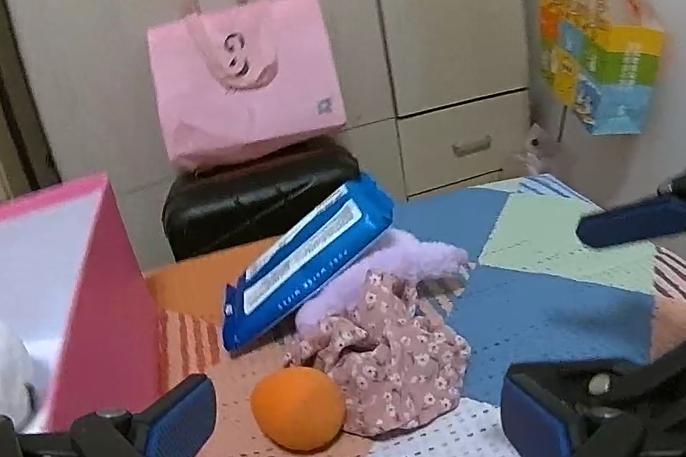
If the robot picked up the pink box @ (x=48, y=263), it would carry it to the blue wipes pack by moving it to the right in the frame.
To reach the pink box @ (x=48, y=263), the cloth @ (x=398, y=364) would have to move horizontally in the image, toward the left.
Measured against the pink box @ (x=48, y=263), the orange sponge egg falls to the right in the image.
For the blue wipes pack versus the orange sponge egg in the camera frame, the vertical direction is up.
